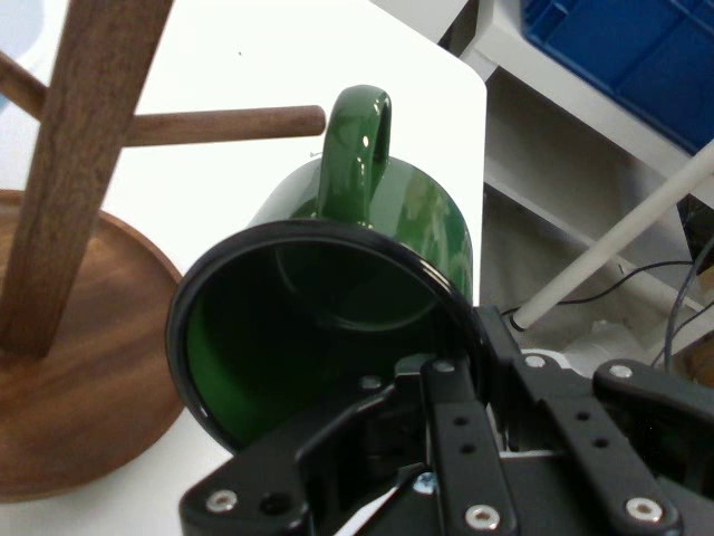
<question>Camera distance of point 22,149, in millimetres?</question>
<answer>371 mm</answer>
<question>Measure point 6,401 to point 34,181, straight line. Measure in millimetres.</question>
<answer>112 mm</answer>
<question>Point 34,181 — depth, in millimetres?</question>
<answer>219 mm</answer>
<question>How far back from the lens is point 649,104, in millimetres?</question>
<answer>1169 mm</answer>
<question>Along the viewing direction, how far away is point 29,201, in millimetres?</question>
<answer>226 mm</answer>
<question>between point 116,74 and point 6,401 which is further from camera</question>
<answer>Point 6,401</answer>
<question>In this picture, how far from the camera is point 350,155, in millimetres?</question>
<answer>172 mm</answer>
